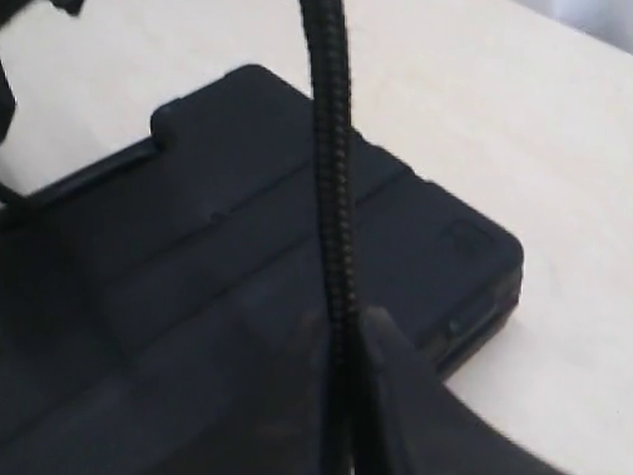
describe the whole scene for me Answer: A black hard-shell case with rounded corners and grooves across its lid lies on a pale, off-white surface. A dark, ridged, cable-like strip runs down the middle of the view in front of it, and more dark parts poke in at the left edge. The image is fairly blurry.
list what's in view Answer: A black case, a dark ridged cable-like strip, some dark parts at the left edge and a pale surface.
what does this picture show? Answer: A blurry close view of a black plastic case on a light surface, with a dark textured strip hanging in front of it.
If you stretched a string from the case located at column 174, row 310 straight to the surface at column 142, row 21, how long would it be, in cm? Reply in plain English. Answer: Close to 35.6 centimetres.
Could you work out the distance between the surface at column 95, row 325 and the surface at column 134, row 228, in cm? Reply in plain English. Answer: Around 5.4 centimetres, point to point.
